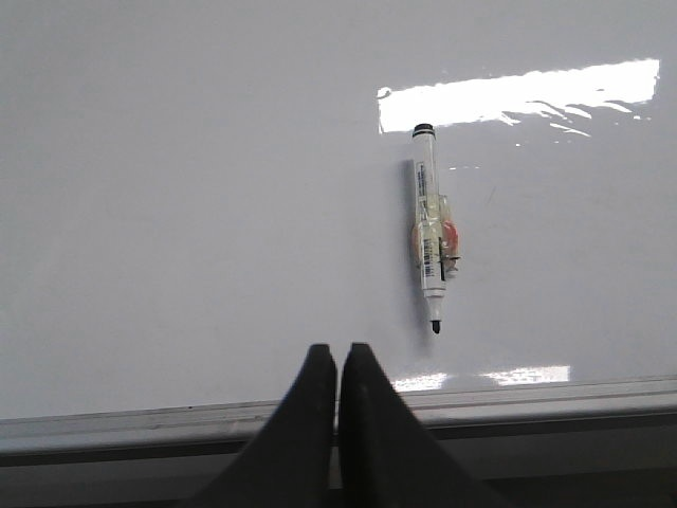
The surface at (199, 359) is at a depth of 324 mm.
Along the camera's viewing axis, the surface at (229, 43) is 404 mm out.
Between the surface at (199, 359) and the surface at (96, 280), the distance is 87 mm.
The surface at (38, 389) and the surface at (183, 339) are 90 mm apart.
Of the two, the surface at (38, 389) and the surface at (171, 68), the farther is the surface at (171, 68).
